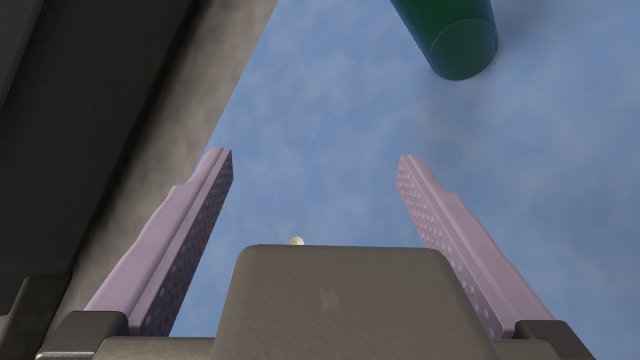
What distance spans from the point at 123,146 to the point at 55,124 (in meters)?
0.11

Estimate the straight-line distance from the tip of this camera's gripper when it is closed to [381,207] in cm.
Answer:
17.9

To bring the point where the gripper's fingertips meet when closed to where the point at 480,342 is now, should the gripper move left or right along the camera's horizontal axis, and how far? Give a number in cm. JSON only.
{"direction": "right", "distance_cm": 1.9}

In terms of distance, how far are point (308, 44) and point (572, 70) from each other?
275 millimetres

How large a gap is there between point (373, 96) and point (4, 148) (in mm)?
547

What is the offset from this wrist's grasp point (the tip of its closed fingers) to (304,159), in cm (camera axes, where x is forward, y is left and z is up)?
(22.6, 1.6, 1.7)

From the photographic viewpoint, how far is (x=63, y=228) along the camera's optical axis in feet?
2.05

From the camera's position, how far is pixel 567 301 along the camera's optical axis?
24.4 centimetres

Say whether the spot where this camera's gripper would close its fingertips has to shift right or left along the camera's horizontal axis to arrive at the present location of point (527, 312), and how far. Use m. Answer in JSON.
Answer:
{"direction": "right", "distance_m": 0.052}

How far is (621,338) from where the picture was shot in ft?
0.74

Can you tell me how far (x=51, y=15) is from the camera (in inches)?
18.61

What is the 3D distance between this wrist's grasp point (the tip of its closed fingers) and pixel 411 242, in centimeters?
17.8

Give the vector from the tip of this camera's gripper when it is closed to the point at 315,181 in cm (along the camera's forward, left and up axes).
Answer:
(21.2, 0.3, -0.8)

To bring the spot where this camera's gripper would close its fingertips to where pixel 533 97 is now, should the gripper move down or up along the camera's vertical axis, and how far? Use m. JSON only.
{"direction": "up", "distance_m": 0.061}

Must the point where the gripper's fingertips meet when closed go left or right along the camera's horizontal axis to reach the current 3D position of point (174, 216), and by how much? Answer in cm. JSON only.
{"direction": "left", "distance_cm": 4.5}

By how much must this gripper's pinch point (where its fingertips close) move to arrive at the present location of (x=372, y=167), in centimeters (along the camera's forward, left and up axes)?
(17.7, -5.5, 0.6)

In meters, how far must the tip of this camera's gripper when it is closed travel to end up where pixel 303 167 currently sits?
0.23

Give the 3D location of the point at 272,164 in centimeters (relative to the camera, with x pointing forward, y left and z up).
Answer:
(42.1, 5.8, 1.9)

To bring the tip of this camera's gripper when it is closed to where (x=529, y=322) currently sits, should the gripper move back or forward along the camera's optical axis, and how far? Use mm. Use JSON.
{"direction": "back", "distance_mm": 91}

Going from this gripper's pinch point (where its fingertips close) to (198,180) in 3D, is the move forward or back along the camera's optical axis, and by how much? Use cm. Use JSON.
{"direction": "back", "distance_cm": 3.7}
